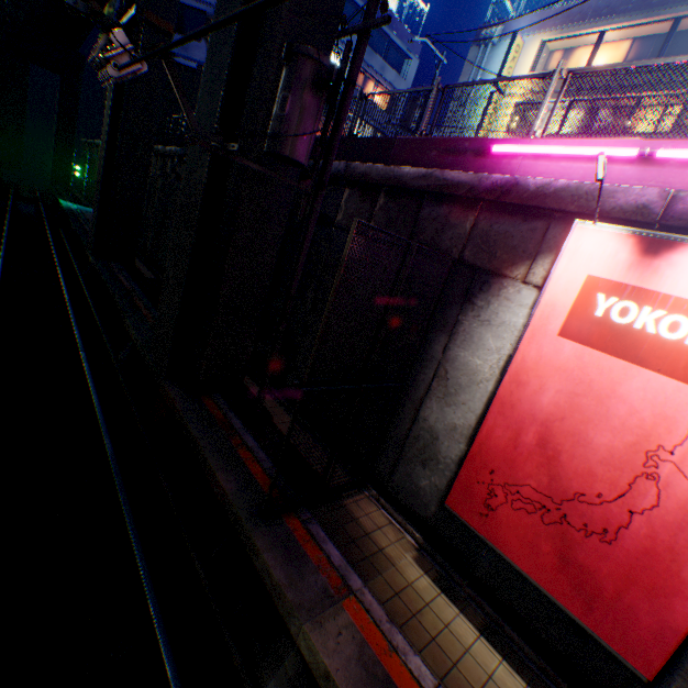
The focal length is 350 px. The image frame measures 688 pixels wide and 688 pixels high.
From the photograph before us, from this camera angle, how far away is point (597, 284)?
13.6 ft

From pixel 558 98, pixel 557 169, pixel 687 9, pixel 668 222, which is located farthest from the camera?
pixel 687 9

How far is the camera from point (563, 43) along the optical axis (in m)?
17.9

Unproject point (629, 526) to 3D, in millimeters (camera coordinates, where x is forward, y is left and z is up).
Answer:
(3845, -3108, -1989)

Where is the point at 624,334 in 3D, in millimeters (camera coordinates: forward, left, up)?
(3937, -3151, 107)

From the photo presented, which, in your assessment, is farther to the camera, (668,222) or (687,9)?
(687,9)

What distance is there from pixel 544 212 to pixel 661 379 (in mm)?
2768

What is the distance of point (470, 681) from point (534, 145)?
25.2 ft

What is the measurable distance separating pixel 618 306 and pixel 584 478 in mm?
2045

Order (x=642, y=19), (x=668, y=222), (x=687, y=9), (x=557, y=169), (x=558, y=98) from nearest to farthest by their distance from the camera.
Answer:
(x=668, y=222) < (x=557, y=169) < (x=558, y=98) < (x=687, y=9) < (x=642, y=19)

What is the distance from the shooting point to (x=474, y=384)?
589 centimetres

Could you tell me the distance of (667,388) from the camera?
3.67 m

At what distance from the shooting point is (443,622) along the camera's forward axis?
16.7 feet

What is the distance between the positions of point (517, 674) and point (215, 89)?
11405 millimetres

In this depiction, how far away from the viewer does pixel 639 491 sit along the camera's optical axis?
380 centimetres

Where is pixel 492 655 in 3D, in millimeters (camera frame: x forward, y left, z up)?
(4865, -2048, -4271)

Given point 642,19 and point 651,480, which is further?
point 642,19

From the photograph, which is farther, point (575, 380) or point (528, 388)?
point (528, 388)

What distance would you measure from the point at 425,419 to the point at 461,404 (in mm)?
762

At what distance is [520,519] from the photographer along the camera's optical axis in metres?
4.64

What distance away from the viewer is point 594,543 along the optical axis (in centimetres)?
406

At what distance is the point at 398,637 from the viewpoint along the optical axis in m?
4.68

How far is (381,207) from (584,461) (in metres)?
5.79
